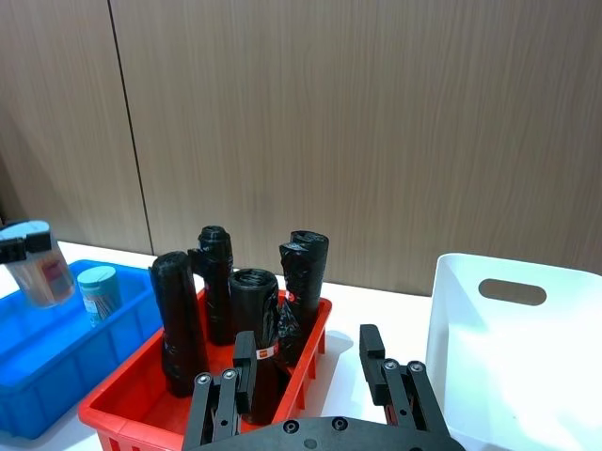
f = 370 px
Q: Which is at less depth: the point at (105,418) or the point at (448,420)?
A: point at (105,418)
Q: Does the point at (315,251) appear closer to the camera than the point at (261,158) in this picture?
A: Yes.
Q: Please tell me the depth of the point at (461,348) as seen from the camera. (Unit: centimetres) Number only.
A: 49.3
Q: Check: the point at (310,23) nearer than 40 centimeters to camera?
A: No.
